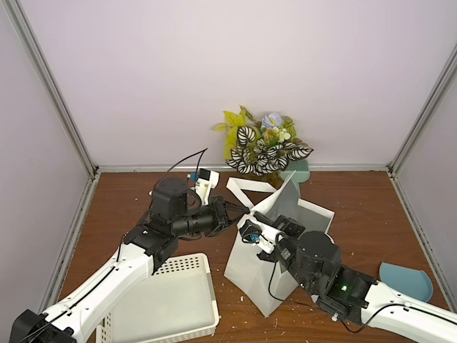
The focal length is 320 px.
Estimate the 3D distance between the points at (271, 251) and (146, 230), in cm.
24.9
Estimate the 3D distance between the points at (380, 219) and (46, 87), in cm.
115.1
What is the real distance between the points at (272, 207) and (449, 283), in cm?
65.1
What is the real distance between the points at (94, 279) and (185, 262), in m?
0.434
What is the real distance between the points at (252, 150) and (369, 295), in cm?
53.5
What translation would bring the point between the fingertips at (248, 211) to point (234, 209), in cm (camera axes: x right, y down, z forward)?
-3.4, -0.7, -1.4
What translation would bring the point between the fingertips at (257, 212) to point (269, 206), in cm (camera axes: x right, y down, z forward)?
3.3, -1.2, 5.2
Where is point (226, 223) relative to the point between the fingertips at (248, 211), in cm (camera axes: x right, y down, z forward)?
-5.0, 2.3, -5.5
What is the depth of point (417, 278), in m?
0.942
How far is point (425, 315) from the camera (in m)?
0.474
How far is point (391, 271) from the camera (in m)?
0.947
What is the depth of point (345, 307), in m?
0.534
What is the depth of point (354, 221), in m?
1.082
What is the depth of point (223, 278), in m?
0.921
